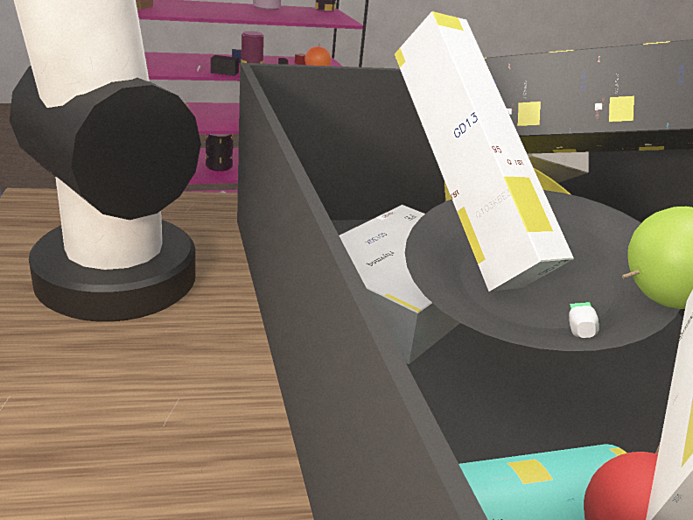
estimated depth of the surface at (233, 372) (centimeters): 50.1
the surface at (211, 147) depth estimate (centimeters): 215.7
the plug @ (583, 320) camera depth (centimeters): 40.9
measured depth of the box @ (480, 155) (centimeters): 45.2
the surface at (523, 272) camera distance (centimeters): 43.1
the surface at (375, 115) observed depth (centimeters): 69.2
